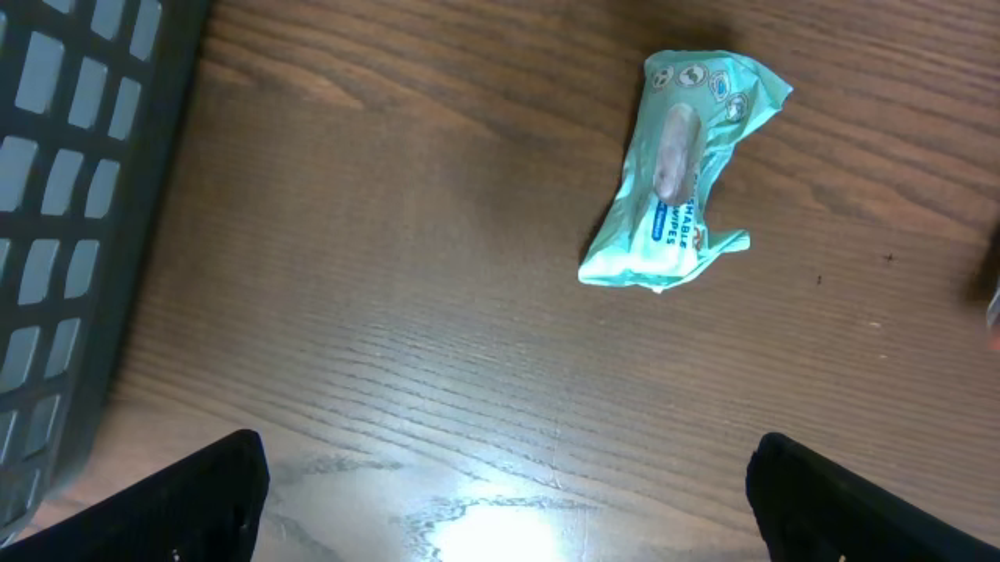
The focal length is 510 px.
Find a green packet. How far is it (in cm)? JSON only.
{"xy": [713, 94], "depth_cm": 22.3}
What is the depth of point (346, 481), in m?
0.276
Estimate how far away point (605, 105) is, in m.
0.266
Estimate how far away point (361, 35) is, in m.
0.265
